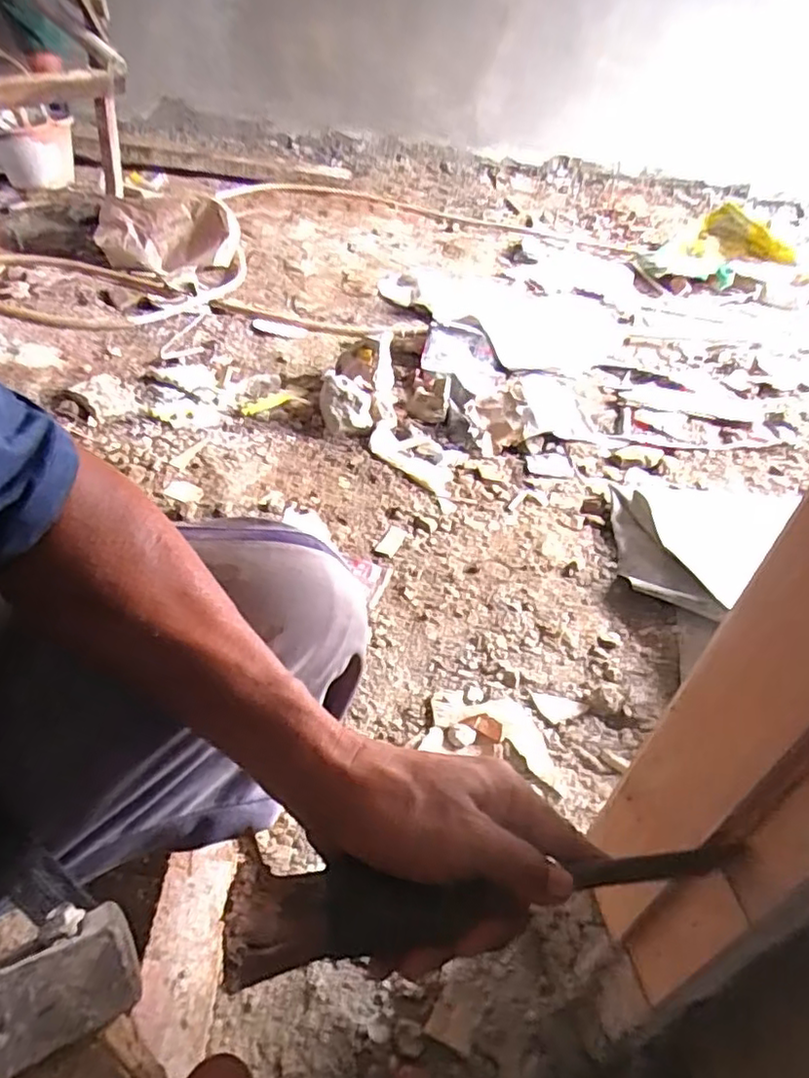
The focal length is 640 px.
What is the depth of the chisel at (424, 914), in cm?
29.4
